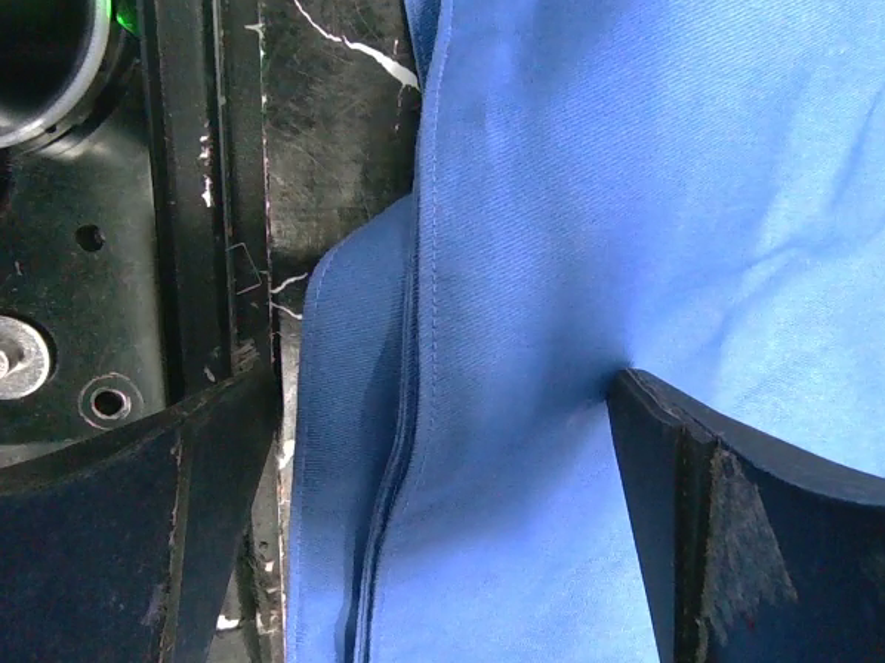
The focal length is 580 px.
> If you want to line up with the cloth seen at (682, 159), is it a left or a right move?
right
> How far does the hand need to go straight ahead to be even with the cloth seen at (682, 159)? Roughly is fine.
3 centimetres
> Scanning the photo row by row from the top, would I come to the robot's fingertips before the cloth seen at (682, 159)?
no
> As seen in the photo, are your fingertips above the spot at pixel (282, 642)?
yes
